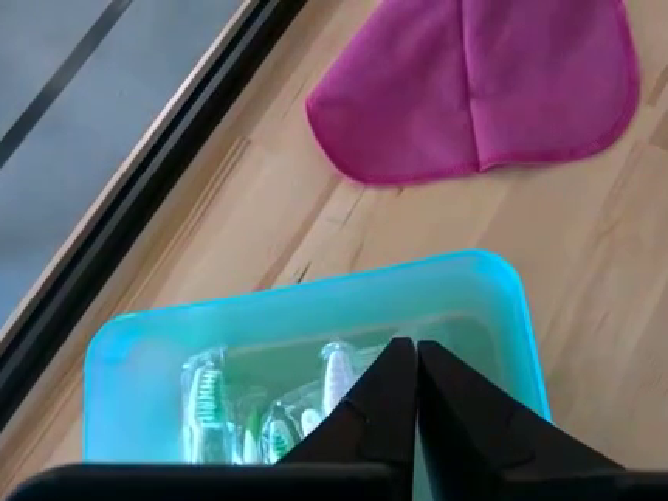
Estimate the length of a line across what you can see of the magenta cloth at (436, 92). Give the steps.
Physical size: about 18.5 cm
Edges: (312, 92), (637, 92)
Apparent size = 637 - 312 = 325 px
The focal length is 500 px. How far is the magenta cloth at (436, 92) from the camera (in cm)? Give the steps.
Distance = focal length * physical size / apparent size = 500 * 18.5 / 325 = 28.5 cm
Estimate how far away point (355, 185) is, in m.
0.294
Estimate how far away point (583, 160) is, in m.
0.273
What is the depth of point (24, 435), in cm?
28.4
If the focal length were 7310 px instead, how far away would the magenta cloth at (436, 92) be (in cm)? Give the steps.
Distance = focal length * physical size / apparent size = 7310 * 18.5 / 325 = 416.1 cm
